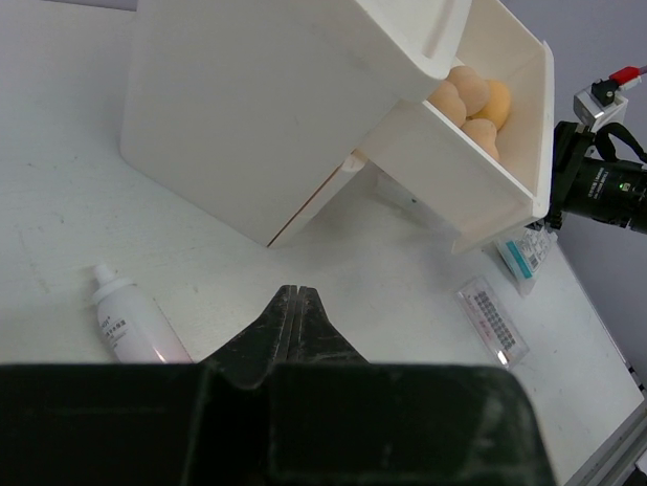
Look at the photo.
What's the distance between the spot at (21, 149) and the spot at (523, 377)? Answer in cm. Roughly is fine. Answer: 62 centimeters
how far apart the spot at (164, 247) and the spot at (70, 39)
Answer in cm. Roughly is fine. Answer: 25 centimeters
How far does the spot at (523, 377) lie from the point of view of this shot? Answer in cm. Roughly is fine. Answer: 53 centimeters
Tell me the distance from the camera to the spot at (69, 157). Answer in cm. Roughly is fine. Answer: 37 centimeters
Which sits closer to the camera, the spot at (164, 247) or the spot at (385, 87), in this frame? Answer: The spot at (385, 87)
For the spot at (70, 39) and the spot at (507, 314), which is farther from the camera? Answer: The spot at (507, 314)
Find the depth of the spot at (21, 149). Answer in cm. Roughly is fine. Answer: 36 centimeters
